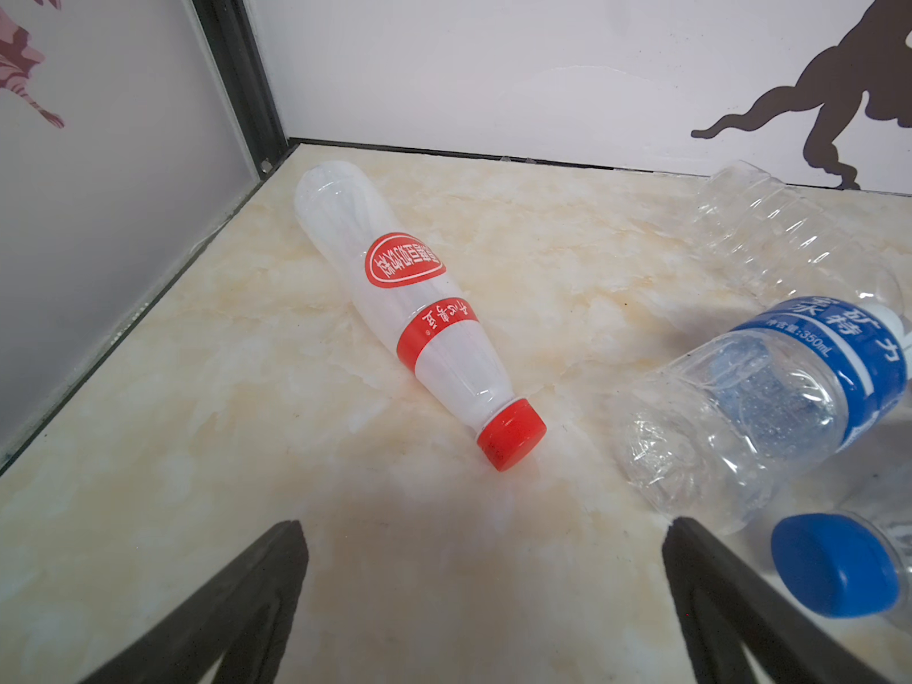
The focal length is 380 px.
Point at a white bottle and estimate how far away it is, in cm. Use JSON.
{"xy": [416, 312], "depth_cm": 18.9}
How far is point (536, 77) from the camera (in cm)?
38.0
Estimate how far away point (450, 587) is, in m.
0.15
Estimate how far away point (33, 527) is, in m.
0.16
